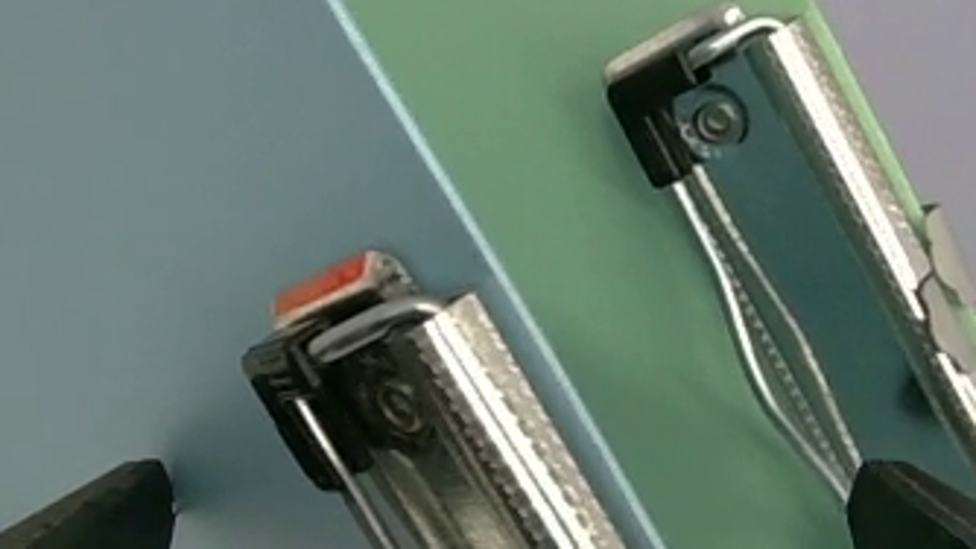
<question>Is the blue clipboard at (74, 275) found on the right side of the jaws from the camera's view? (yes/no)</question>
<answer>No.</answer>
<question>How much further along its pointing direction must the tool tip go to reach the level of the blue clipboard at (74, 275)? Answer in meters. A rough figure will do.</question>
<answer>0.02</answer>
